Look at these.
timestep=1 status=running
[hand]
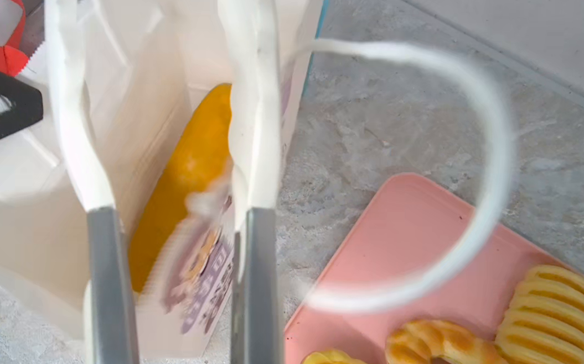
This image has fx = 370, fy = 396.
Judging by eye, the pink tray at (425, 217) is 46.6 centimeters from the camera.
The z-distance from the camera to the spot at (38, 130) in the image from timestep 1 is 17.1 centimeters.
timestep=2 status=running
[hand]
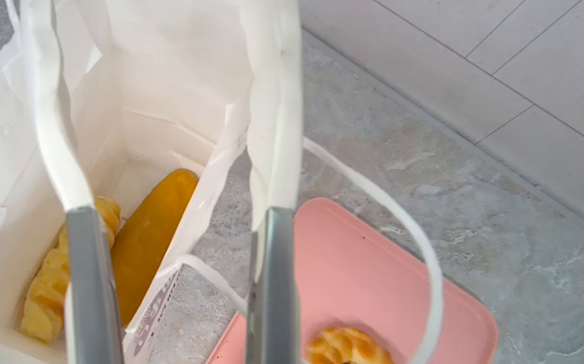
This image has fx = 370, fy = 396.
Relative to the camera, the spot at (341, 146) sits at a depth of 54.6 centimeters.
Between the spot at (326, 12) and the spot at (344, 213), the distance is 27.9 centimeters.
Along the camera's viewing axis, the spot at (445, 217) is 55.3 centimeters out.
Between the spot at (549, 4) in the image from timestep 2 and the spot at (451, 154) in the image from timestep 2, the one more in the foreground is the spot at (549, 4) in the image from timestep 2.
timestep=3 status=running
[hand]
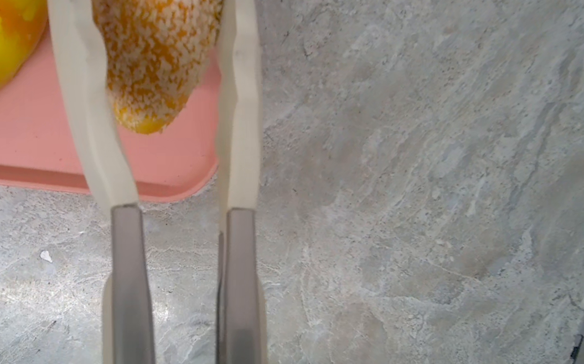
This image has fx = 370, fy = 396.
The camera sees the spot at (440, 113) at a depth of 27.3 centimeters.
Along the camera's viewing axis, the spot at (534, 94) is 29.8 centimeters out.
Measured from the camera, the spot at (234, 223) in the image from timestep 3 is 8.0 centimeters away.
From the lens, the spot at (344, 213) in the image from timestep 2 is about 50.1 centimeters away.
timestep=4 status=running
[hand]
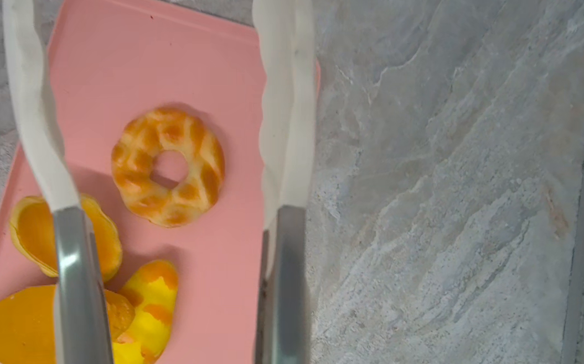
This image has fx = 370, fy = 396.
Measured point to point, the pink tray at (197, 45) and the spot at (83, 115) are 13.4 centimeters apart.
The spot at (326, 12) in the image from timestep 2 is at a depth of 59.7 centimeters.
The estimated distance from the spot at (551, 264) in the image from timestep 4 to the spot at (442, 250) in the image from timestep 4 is 11.8 centimeters.
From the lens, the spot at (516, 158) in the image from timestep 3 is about 29.8 centimeters away.
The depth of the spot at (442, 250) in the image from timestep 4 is 42.8 centimeters.
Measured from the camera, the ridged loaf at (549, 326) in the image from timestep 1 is 40.3 centimeters away.
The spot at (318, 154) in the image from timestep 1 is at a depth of 48.1 centimeters.
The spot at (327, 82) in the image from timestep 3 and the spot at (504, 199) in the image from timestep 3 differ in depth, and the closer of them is the spot at (327, 82) in the image from timestep 3.
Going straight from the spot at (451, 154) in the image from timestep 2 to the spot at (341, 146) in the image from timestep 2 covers 15.4 centimeters.
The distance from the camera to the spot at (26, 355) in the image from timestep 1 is 33.7 centimeters.
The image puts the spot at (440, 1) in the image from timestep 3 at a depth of 26.5 centimeters.
